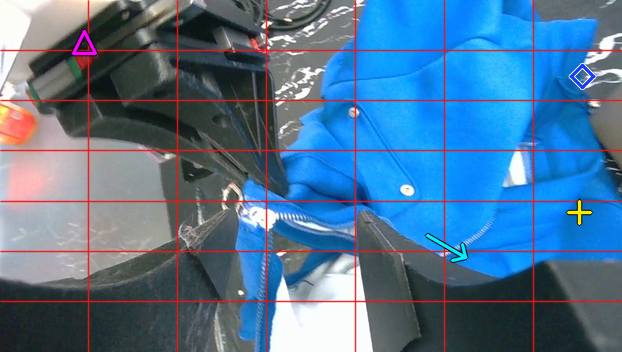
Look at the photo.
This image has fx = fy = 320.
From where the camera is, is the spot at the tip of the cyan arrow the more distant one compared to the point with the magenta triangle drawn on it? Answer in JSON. {"answer": true}
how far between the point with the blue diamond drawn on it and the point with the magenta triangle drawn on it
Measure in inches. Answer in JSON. {"answer_in": 20.6}
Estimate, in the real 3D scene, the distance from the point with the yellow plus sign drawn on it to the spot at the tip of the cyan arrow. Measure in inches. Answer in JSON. {"answer_in": 5.1}
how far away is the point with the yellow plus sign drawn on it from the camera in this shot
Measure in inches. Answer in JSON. {"answer_in": 13.1}
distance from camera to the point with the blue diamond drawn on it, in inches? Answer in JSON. {"answer_in": 15.8}
